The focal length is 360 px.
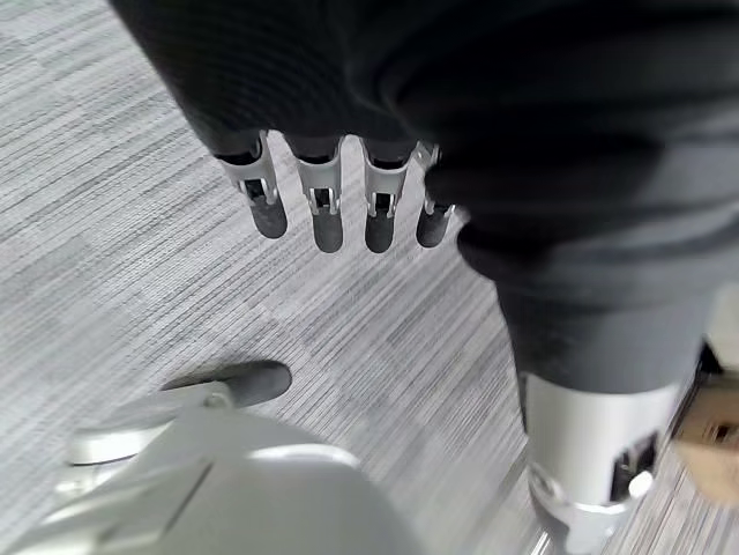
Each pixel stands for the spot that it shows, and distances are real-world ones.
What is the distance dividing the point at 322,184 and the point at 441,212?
0.179ft

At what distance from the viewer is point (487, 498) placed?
69.7 cm

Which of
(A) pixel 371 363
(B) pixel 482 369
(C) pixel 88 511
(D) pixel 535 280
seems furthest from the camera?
(B) pixel 482 369

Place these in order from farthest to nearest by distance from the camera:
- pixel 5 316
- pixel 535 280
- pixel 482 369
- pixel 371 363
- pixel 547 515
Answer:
pixel 482 369 → pixel 371 363 → pixel 5 316 → pixel 547 515 → pixel 535 280

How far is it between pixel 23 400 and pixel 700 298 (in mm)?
639

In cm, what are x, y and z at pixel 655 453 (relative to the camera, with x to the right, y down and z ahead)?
(5.6, 3.2, 7.3)

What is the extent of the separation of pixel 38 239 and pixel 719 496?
1480mm

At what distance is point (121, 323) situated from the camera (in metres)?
0.492

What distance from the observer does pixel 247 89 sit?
0.244 ft

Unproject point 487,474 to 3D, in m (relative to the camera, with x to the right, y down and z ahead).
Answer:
(0.213, 0.341, 0.702)

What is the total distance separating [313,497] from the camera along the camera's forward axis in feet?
0.460

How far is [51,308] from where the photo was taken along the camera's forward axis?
461 millimetres

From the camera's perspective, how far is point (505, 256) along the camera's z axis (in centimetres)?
6.3

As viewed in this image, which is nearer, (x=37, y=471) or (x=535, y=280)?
(x=535, y=280)

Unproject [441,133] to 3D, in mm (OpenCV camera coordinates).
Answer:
(11, -27, 60)

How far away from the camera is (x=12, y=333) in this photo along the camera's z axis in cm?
44.4

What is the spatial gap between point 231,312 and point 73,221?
22.6cm

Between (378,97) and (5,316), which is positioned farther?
(5,316)

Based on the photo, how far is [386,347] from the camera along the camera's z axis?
63.8 centimetres

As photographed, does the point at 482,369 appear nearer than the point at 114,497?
No

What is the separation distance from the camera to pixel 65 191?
0.466 metres

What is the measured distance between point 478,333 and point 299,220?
40.3 centimetres

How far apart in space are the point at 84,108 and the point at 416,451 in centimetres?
71.3
